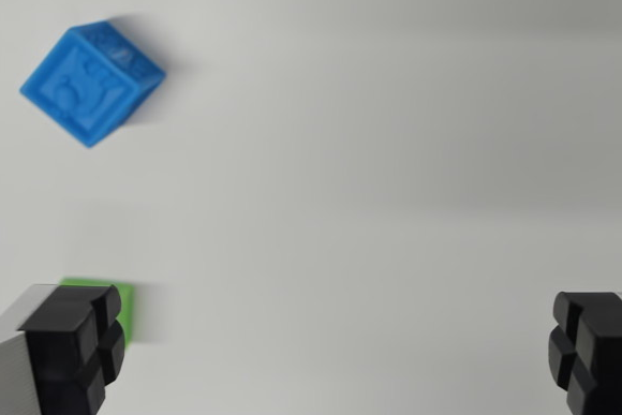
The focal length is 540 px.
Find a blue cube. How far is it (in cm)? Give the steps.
Pixel: (91, 84)
Opposite edges: (56, 122), (129, 40)
Size in pixels = √((129 - 56)² + (122 - 40)²) = 110 px
Real size ≈ 7.3 cm
Distance = focal length · real size / size in pixels = 540 · 7.3 / 110 = 35.8 cm
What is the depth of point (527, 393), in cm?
47.3
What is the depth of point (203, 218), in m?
0.418
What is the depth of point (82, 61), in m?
0.331
